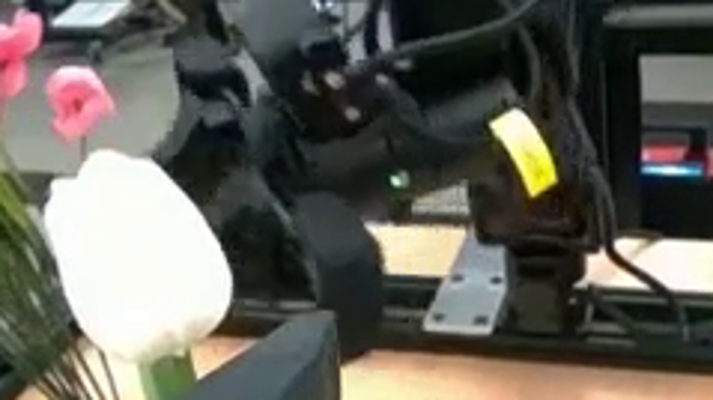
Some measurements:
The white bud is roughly 1.4 inches across.
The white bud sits 8.4 inches from the camera.
